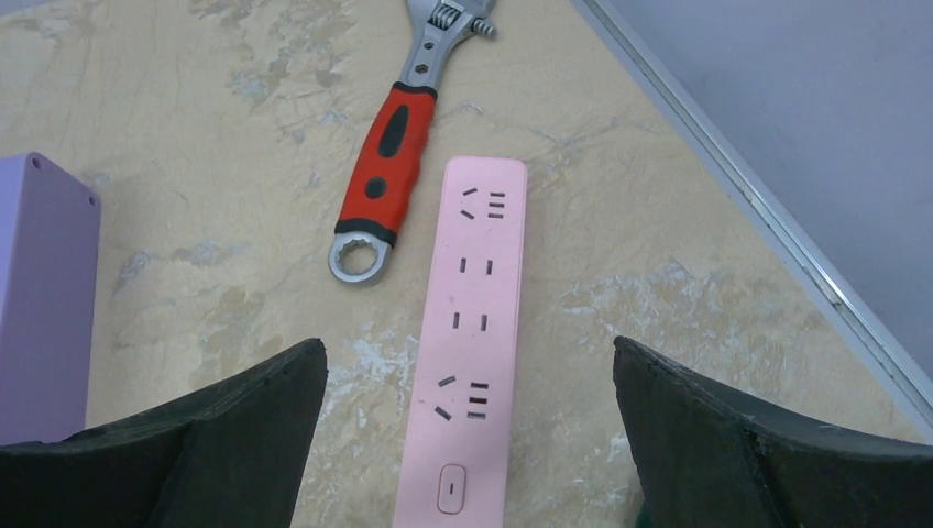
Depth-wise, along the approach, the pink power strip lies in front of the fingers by 48 mm.
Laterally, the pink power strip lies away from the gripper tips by 2 mm to the left.
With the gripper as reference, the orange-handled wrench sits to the left.
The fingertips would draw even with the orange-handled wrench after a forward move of 159 mm.
